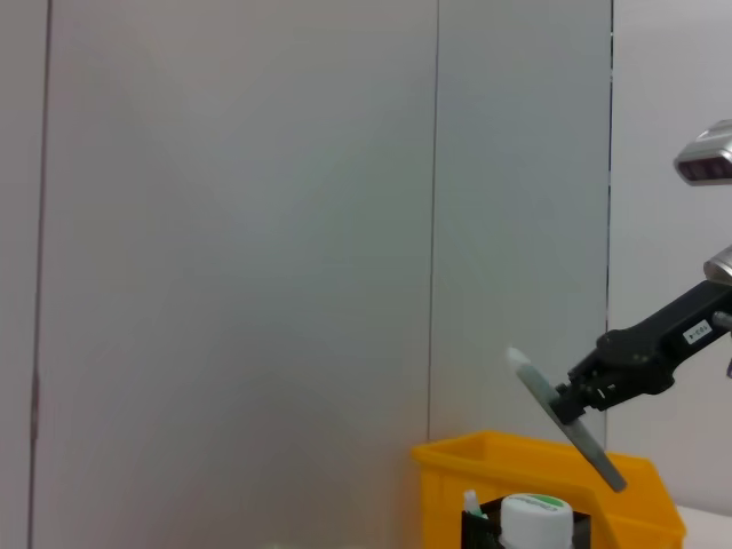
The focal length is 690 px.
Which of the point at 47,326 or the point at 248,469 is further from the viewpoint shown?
the point at 248,469

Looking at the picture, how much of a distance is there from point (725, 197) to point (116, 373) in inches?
32.46

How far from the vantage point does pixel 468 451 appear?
0.766m

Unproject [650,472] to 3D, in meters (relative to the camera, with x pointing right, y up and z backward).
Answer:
(0.279, -0.187, -0.674)

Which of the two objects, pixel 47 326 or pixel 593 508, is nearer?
pixel 47 326

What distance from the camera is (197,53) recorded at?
1.833 ft

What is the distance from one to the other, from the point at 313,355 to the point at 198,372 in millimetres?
121

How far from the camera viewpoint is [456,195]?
794 mm

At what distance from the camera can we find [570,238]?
0.975m

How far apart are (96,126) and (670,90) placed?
2.697 ft

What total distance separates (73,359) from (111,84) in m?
0.200

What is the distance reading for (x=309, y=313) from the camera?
63.8 cm

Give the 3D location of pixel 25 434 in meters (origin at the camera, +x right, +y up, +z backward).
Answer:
(-0.221, -0.105, -0.469)

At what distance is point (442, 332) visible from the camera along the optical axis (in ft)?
2.539

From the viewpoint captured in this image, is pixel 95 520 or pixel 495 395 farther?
pixel 495 395

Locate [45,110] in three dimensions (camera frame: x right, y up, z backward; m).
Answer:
(-0.213, 0.114, -0.478)

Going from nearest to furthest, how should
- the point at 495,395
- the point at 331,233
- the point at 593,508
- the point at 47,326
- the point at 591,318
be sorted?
the point at 47,326
the point at 593,508
the point at 331,233
the point at 495,395
the point at 591,318

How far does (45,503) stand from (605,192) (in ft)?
2.824

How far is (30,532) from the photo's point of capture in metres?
0.471

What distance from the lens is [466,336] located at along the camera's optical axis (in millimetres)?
805

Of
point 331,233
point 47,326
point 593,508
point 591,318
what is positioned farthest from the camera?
point 591,318

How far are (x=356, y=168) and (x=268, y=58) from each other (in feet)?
0.442

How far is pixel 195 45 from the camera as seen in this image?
558 millimetres
